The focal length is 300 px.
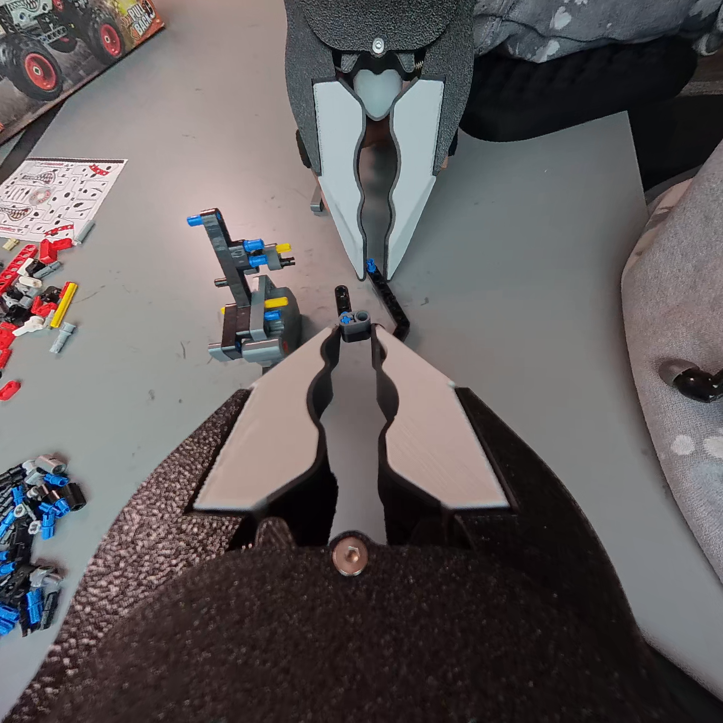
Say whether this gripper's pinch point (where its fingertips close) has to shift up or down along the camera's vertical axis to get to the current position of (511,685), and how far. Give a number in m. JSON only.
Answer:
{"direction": "down", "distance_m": 0.056}

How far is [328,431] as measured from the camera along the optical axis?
180 millimetres

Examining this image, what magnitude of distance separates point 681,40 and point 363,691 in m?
0.408

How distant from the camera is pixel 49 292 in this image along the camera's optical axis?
0.804ft

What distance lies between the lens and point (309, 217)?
9.52 inches

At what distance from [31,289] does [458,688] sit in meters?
0.369

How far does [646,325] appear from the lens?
15.0 centimetres

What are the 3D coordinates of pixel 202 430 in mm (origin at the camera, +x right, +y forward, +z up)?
(-42, 81, -18)

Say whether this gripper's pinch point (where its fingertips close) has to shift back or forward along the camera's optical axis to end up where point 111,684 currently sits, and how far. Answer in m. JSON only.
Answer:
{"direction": "back", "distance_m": 0.114}

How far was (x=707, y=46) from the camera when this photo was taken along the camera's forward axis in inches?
9.09

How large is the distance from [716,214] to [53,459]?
38.7 cm

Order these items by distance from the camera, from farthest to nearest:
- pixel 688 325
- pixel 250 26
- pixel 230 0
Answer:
pixel 230 0
pixel 250 26
pixel 688 325

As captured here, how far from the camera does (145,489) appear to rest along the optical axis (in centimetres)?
7.0

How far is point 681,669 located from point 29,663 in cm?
30.8

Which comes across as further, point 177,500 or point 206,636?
point 177,500

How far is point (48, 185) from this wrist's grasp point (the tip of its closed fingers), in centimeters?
39.1

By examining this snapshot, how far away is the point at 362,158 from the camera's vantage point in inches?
10.06

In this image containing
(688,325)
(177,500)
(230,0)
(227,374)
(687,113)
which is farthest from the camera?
(230,0)

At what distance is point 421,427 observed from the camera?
0.082m

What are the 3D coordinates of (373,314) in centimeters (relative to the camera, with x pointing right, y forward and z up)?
(0.8, 20.3, 3.1)

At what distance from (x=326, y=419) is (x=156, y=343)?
141 millimetres

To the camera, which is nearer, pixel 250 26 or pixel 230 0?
pixel 250 26

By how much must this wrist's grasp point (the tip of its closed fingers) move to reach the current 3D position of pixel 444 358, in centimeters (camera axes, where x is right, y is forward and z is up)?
(5.0, 3.2, -1.2)

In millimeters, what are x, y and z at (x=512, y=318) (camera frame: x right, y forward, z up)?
(93, 187, 27)

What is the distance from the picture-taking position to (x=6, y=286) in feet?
0.842

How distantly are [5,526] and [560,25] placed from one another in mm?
490

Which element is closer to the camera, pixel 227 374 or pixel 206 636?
pixel 206 636
